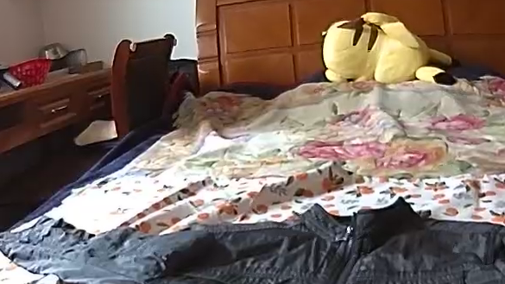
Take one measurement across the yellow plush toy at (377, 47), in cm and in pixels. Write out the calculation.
Real size: about 37.9 cm
Endpoints: (323, 47), (429, 47)
Size in the image = 429 - 323 = 106 px
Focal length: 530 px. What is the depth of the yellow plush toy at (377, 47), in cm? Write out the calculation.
Depth = focal length * real size / size in the image = 530 * 37.9 / 106 = 189.5 cm
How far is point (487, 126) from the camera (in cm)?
131.4
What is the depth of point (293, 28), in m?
2.04
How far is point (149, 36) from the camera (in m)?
2.26
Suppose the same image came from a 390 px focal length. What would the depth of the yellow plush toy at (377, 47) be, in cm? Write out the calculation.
Depth = focal length * real size / size in the image = 390 * 37.9 / 106 = 139.4 cm
